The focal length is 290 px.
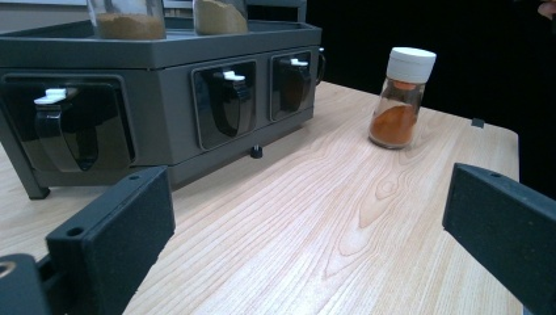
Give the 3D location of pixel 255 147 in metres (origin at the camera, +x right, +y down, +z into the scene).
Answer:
(-0.034, -0.015, 0.403)

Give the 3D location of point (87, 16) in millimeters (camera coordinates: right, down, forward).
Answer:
(-884, -655, 1304)

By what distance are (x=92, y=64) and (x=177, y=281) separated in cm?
19.3

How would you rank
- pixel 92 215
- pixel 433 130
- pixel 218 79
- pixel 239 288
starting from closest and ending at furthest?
pixel 92 215
pixel 239 288
pixel 218 79
pixel 433 130

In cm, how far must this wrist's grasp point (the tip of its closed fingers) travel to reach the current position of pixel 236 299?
14.1

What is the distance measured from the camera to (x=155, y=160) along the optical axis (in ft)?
0.95

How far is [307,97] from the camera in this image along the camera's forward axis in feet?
1.51

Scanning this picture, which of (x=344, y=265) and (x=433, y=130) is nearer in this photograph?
(x=344, y=265)

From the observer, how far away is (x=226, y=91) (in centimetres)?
30.5

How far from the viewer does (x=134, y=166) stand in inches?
11.53

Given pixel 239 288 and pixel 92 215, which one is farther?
pixel 239 288

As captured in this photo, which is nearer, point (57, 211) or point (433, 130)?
point (57, 211)

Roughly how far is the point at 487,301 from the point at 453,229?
0.19 m

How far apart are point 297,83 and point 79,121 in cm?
25.7

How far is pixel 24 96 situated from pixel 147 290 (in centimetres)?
19.3

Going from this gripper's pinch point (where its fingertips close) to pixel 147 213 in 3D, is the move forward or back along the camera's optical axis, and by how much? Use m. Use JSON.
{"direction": "back", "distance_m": 0.036}

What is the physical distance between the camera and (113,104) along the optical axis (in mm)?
246

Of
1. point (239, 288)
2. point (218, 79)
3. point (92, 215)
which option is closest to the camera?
point (92, 215)

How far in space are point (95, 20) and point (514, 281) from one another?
0.33 meters

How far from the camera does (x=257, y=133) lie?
1.286 feet

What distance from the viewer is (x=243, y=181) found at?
1.141ft

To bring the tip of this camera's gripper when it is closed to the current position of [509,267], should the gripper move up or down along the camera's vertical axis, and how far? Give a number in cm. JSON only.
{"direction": "down", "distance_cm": 2.2}

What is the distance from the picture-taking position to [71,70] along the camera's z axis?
0.24 meters

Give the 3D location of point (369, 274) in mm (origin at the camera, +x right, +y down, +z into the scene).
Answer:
(75, 97, 236)

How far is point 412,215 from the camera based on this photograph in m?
0.31

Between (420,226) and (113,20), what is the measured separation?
35.3cm

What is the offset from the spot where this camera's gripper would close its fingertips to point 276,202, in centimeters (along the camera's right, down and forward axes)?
(-1.3, 4.1, 20.1)
